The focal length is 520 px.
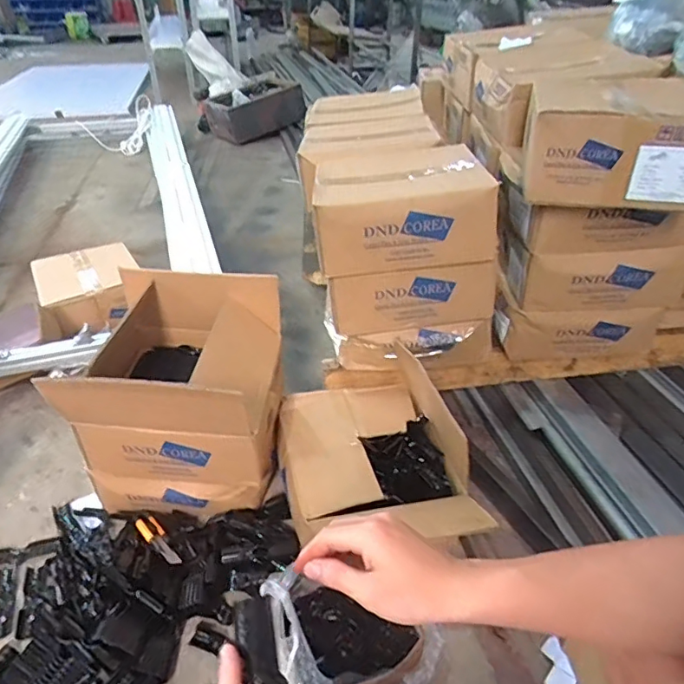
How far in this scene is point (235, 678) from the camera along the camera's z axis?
0.354 m

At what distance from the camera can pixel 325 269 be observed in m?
0.945

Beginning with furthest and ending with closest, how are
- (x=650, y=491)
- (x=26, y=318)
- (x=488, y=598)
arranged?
(x=26, y=318) > (x=650, y=491) > (x=488, y=598)

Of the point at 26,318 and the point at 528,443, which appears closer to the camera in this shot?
the point at 528,443

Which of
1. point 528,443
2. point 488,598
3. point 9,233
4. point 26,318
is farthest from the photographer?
point 9,233

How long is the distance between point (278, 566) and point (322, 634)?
16.0 cm

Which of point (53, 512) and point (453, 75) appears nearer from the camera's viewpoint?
point (53, 512)

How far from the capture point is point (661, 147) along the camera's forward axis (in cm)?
78.0

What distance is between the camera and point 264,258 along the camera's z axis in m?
1.876

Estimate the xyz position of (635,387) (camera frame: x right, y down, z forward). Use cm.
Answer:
(66.6, 10.4, 119.3)

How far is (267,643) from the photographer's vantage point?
1.238 ft

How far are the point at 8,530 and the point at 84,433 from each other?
303 mm

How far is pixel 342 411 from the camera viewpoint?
3.473 ft

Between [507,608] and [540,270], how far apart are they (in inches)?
28.47

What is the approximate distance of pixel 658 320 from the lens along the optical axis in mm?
1134

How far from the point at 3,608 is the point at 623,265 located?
1226mm

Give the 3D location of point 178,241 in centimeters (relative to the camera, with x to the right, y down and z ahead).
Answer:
(-47.4, -29.1, 151.4)

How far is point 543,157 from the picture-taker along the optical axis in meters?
0.836

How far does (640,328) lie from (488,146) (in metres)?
0.522

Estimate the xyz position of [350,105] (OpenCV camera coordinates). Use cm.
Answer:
(2.4, -66.5, 147.5)

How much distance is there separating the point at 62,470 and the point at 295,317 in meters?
0.737

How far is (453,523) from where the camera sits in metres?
0.779

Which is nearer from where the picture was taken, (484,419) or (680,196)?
(680,196)
